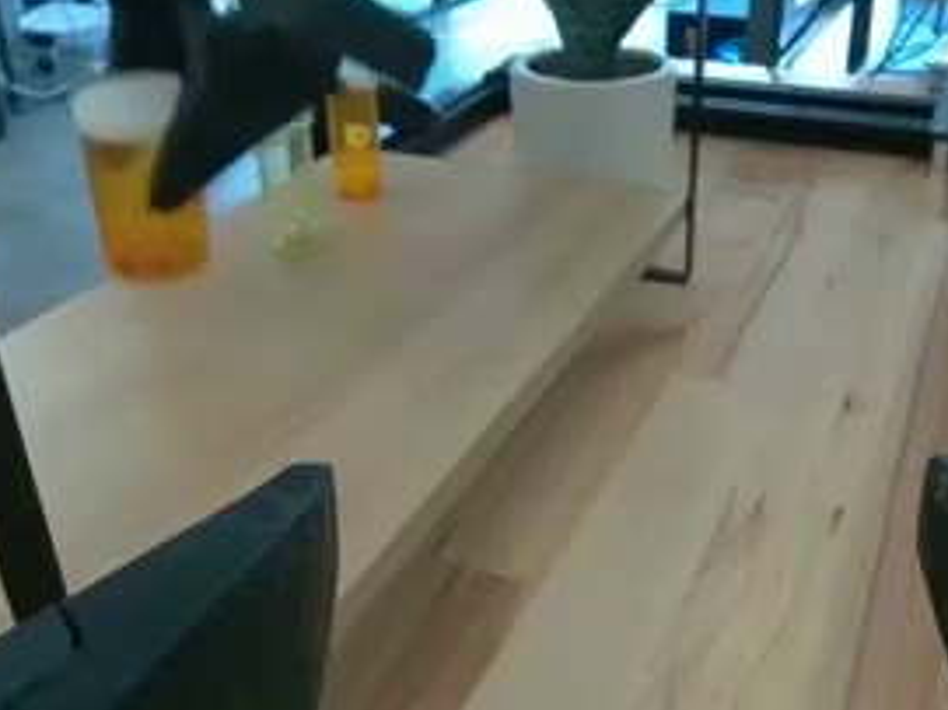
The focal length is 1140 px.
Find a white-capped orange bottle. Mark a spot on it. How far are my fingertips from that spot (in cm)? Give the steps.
Where the fingertips would meet: at (630, 513), depth: about 11.0 cm
White-capped orange bottle: at (141, 176), depth: about 39.6 cm
Forward = object depth - fingertip depth = 39.6 - 11.0 = 28.6 cm
Right of the fingertips: about -14.4 cm
Down from the fingertips: about -6.8 cm
Total distance = sqrt(forward^2 + right^2 + down^2) = sqrt(28.6^2 + (-14.4)^2 + (-6.8)^2) = 32.7 cm
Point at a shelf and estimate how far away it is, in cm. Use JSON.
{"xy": [341, 389], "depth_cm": 38.7}
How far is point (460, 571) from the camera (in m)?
0.370
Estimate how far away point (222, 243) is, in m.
0.501
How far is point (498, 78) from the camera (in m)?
0.843
